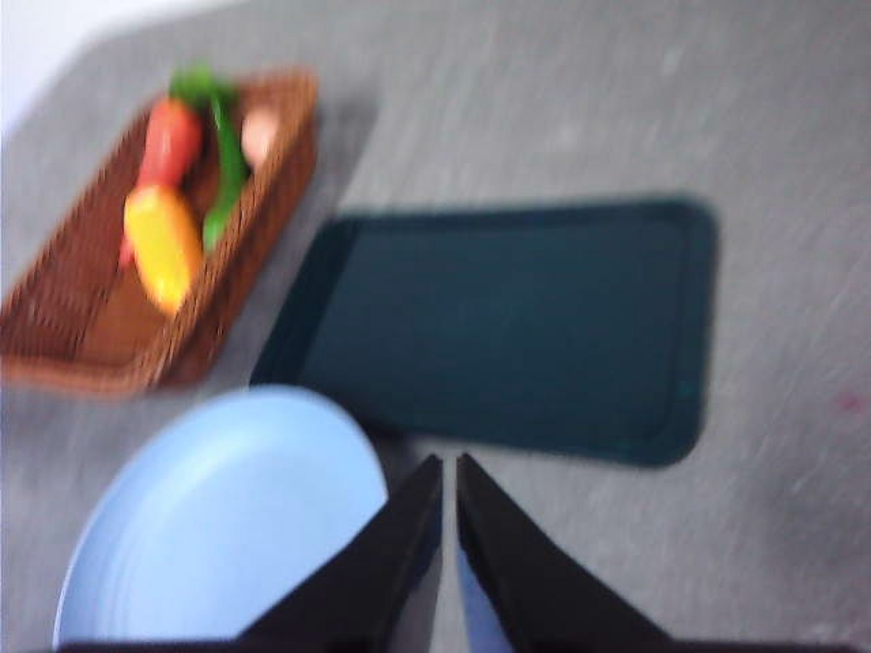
Could you estimate how far the light blue plate seen at <219, 510> is from the fingertips of the gripper? (in inches) -> approximately 11.1 inches
tool tip to the flat black tray seen at <511, 328>, distance please
(in inches) -> approximately 8.9 inches
Looking at the gripper, is the yellow-orange corn seen at <161, 245> off to its left or its right? -> left
Fingertips to the brown wicker basket seen at <82, 320>: how far? (in inches) -> approximately 17.3 inches
Ignoring left-right and up-down, how far ahead of the fingers along the gripper's pointing direction is the yellow-orange corn seen at <161, 245>? (in inches) -> approximately 12.8 inches
